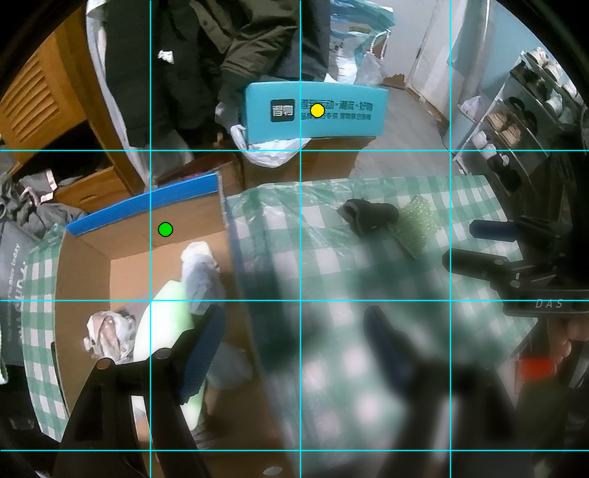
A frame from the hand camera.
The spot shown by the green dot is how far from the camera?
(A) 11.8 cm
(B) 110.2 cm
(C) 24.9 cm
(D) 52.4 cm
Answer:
(C) 24.9 cm
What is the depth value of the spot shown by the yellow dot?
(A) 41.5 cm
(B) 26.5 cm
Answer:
(A) 41.5 cm
